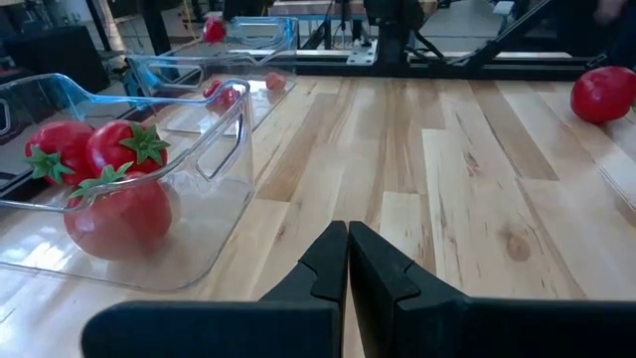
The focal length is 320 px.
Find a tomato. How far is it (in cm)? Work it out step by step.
Pixel: (56, 147)
Edge pixels: (58, 182), (60, 120)
Span in the image = sqrt((60 - 58)^2 + (182 - 120)^2) = 62 px
Physical span: about 6.2 cm
Depth = focal length * physical span / span in the image = 320 * 6.2 / 62 = 32.0 cm
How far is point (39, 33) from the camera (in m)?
2.726
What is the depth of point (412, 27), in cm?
54.2
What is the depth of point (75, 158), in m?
0.313
